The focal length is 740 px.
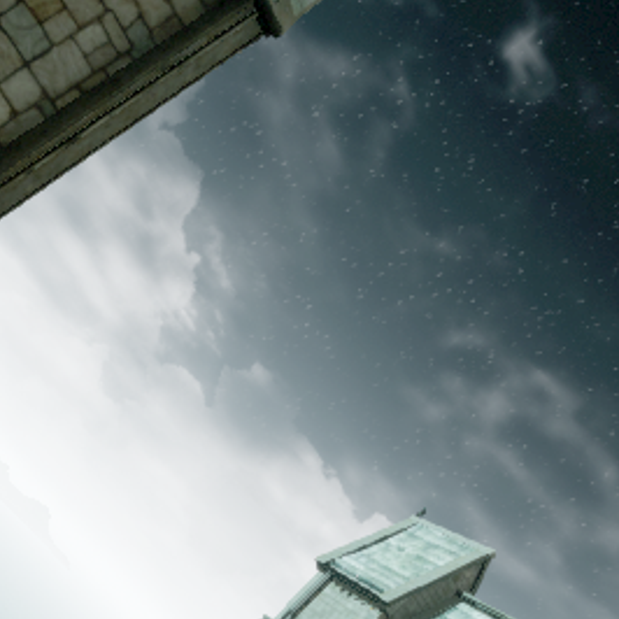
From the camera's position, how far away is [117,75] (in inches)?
405

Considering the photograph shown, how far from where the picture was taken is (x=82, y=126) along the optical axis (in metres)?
9.95

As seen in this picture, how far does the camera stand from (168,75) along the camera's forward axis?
10535 mm

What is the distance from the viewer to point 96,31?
10.2 metres

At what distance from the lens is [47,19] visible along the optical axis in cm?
983

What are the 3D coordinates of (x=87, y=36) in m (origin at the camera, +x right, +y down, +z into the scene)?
(-2.78, -3.22, 10.10)

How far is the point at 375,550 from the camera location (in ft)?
113

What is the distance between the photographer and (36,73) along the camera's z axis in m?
9.76

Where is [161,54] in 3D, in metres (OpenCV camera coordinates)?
(-1.94, -3.13, 10.52)

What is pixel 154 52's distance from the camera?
10.5 meters

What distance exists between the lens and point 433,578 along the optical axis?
102 feet
